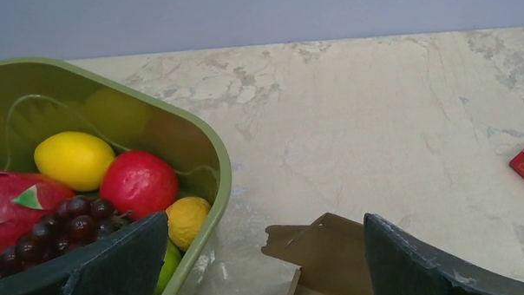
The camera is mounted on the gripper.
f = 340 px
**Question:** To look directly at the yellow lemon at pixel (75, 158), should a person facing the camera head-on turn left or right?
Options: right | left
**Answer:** right

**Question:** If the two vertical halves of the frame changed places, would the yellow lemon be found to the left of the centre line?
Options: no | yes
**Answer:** no

